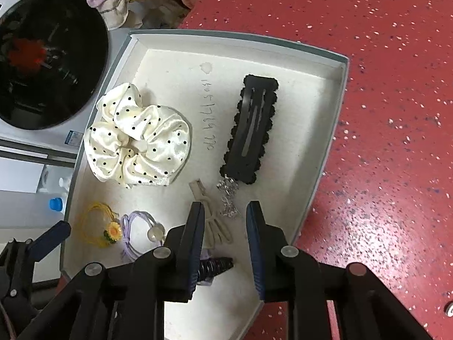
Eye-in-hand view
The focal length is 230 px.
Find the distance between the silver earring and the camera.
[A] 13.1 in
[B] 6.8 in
B
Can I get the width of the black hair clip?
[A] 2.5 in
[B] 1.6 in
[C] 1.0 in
C
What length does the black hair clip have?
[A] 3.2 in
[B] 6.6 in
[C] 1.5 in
A
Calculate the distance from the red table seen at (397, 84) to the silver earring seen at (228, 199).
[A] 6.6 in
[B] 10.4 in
A
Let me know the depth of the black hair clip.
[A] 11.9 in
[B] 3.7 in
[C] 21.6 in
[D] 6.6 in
D
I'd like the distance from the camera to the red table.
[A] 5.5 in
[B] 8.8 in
A
